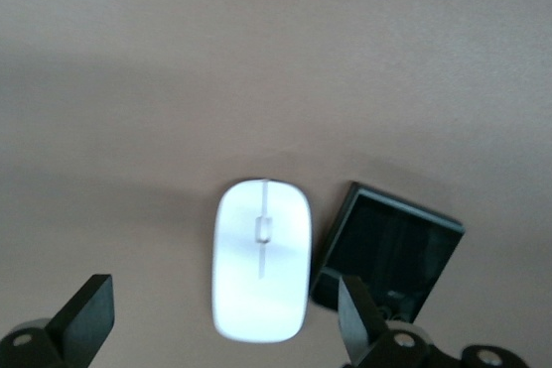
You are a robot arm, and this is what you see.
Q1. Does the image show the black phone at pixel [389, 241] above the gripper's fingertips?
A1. yes

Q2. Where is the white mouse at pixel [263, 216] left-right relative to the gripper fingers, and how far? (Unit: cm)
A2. right: 1.8 cm

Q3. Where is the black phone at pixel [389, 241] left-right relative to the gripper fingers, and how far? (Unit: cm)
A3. right: 9.6 cm

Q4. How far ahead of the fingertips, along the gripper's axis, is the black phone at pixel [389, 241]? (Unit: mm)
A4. roughly 73 mm

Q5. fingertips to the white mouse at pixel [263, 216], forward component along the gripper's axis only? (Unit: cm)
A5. roughly 6.1 cm

